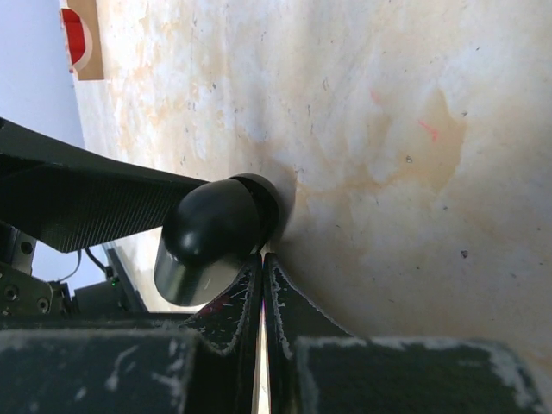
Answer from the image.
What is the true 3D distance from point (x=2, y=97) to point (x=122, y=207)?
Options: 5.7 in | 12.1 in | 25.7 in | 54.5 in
25.7 in
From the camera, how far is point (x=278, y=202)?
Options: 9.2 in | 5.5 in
5.5 in
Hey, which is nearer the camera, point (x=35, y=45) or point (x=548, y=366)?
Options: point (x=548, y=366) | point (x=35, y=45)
point (x=548, y=366)
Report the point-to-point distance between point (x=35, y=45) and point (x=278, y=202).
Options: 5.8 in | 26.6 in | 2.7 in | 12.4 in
26.6 in
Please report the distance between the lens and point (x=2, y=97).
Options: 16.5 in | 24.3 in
24.3 in
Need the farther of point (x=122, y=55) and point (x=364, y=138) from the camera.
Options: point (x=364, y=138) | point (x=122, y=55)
point (x=122, y=55)
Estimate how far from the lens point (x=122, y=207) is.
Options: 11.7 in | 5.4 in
5.4 in
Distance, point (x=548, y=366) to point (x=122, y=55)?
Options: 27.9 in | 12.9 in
12.9 in
